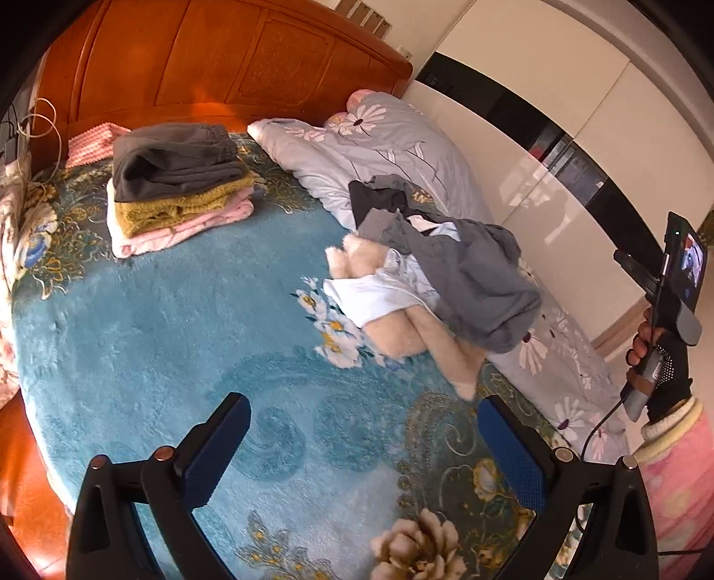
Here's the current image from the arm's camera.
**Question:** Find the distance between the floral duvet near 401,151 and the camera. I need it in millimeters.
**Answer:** The camera sees the floral duvet near 401,151 at a depth of 814 mm.

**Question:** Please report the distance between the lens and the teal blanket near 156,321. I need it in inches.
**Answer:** The teal blanket near 156,321 has a depth from the camera of 11.4 in.

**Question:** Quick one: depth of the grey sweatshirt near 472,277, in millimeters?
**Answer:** Looking through the camera, the grey sweatshirt near 472,277 is about 499 mm away.

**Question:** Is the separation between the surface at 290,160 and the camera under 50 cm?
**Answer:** no

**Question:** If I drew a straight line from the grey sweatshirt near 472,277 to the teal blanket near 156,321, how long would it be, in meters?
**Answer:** Straight-line distance, the grey sweatshirt near 472,277 to the teal blanket near 156,321: 0.535 m.

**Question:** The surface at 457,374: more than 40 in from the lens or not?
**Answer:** no

